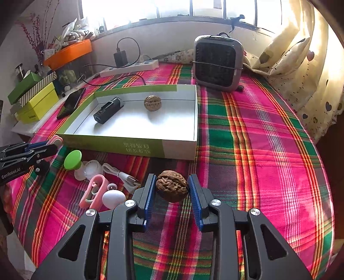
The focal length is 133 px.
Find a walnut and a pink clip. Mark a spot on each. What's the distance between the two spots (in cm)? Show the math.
Walnut: at (172, 185), depth ~ 10.3 cm
Pink clip: at (95, 191), depth ~ 13.0 cm
Offset in the image plane ~ 9.4 cm
Depth offset = 13.0 - 10.3 = 2.7 cm
Distance = sqrt(offset in the image plane**2 + depth offset**2) = sqrt(9.4**2 + 2.7**2) = 9.8 cm
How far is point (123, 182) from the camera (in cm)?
14.9
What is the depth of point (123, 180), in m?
0.141
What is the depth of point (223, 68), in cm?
23.7
